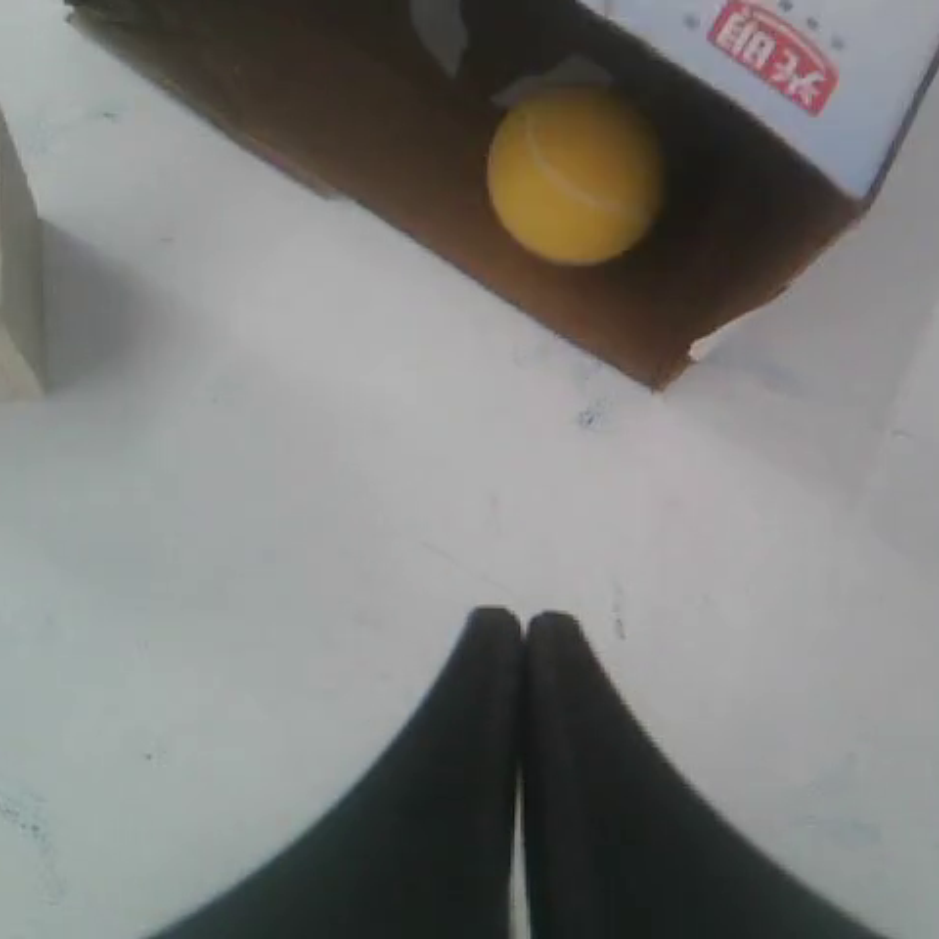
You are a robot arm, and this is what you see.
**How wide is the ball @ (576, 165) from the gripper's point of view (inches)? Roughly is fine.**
2 inches

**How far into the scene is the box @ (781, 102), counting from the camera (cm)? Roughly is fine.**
22 centimetres

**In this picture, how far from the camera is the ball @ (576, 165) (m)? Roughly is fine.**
0.30 metres

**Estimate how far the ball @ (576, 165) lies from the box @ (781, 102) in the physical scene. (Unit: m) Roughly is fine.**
0.09 metres

